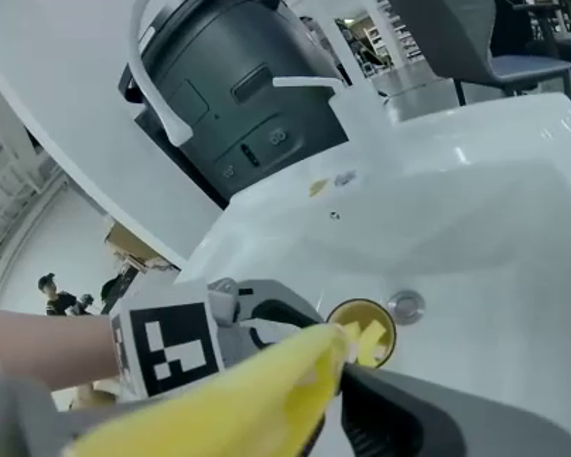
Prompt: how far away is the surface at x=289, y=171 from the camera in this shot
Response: Around 444 millimeters

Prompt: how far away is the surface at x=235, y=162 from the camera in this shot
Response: Around 730 millimeters

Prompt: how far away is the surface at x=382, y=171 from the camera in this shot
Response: Around 252 millimeters

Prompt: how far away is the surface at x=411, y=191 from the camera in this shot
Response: Around 234 millimeters

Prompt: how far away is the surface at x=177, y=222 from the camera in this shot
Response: Around 733 millimeters

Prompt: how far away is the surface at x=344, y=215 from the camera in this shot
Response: Around 320 millimeters

